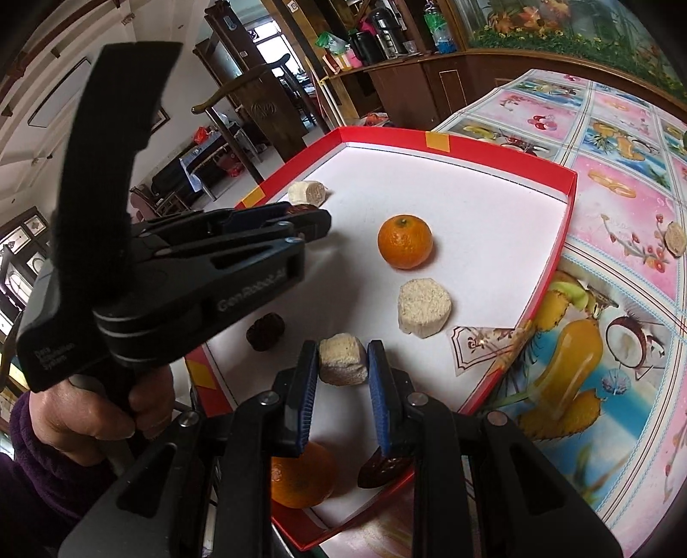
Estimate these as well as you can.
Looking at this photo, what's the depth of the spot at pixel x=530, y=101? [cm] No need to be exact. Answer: About 24 cm
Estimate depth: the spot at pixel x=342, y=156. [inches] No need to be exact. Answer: About 11 in
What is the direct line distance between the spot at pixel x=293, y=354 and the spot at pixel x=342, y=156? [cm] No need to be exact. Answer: About 23 cm
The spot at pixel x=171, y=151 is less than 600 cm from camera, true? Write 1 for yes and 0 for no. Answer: 1
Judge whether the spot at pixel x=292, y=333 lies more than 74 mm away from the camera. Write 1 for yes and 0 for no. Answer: 1
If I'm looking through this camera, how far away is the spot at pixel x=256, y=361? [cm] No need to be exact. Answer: About 16 cm
